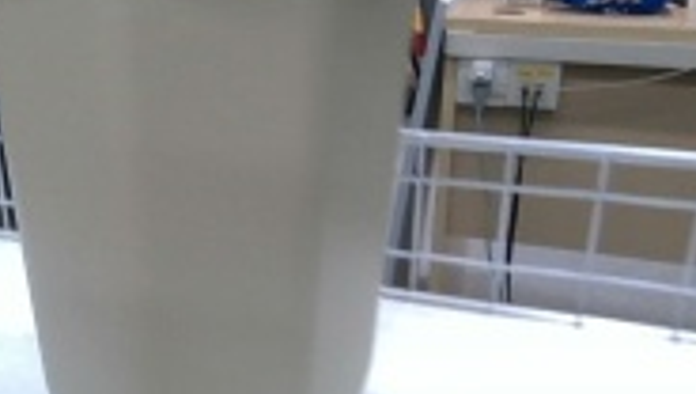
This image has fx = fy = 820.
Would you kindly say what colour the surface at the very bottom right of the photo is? The surface there is white.
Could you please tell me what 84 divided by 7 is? 84 divided by 7 is 12.
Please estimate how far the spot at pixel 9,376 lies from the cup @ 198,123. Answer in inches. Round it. 5
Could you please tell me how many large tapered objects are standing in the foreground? There is one large tapered object in the foreground.
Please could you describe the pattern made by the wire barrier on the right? An open grid of crossing bars
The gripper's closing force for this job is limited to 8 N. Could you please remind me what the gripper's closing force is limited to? The closing force is limited to 8 N.
